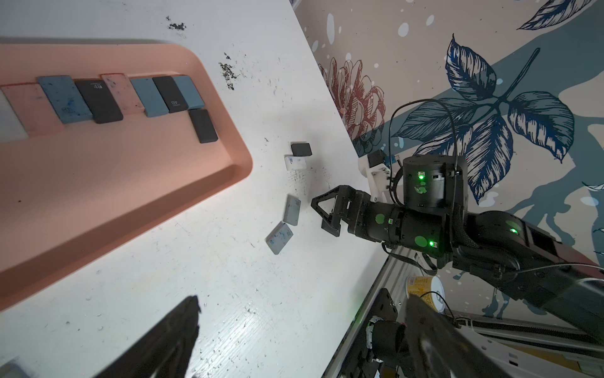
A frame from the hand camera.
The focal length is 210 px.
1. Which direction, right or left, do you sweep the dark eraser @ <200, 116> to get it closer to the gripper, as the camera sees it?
right
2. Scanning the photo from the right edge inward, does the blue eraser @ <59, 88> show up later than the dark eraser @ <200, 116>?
yes
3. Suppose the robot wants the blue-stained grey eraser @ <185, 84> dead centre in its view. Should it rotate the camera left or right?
left
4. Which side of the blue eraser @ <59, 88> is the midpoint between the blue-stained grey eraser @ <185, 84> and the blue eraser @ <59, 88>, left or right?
right
